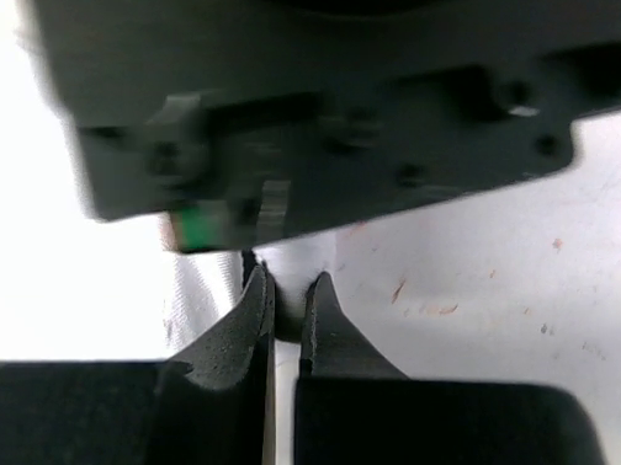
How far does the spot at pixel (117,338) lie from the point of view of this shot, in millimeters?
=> 162 mm.
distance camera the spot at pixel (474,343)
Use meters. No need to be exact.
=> 0.17 m.
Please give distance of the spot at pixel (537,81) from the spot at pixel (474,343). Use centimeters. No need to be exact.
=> 13 cm.
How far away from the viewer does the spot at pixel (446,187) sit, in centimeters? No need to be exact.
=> 6 cm.
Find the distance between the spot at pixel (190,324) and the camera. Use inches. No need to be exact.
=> 6 in.
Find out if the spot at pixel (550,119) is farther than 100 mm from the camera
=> No.
